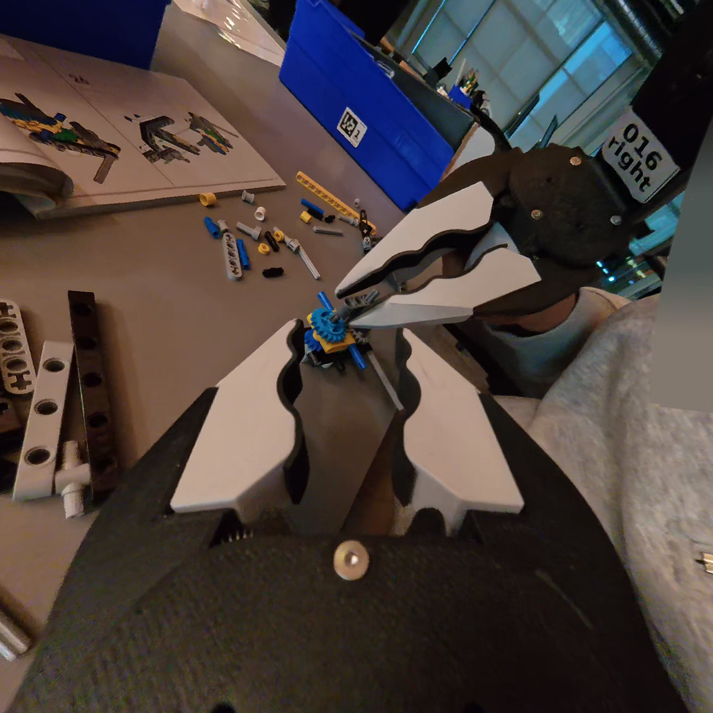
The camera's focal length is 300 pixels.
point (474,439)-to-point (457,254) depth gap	12 centimetres
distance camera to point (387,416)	21 centimetres
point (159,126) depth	21 centimetres
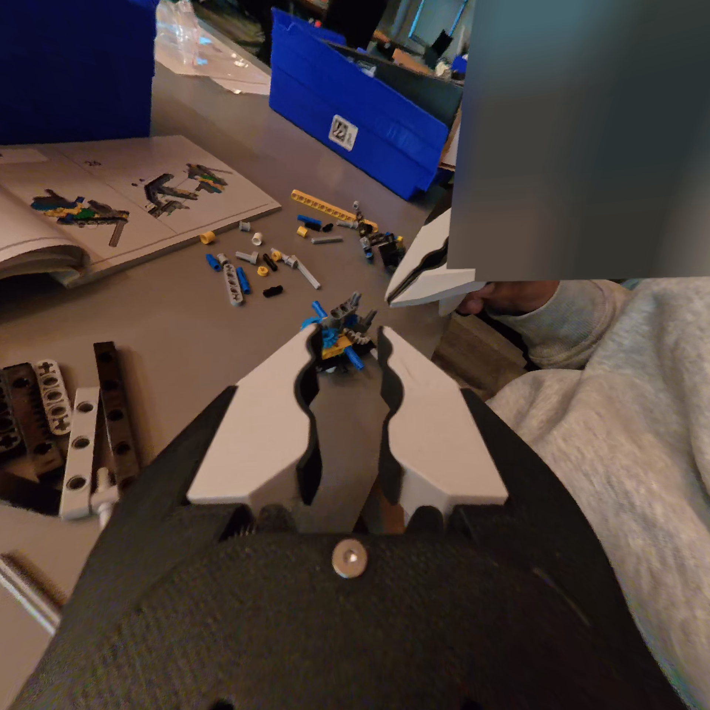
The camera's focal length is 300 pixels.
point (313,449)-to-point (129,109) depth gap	17 centimetres
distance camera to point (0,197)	15 centimetres
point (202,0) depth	290 centimetres
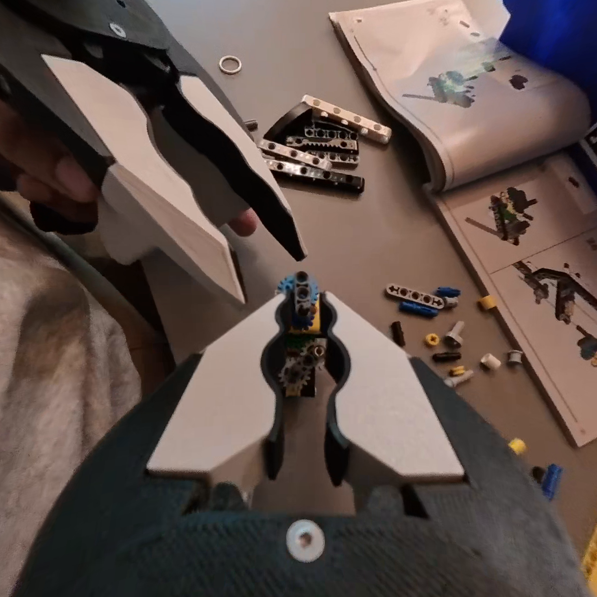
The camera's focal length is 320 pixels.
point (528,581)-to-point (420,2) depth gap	25 centimetres
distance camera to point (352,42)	27 centimetres
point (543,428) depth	19 centimetres
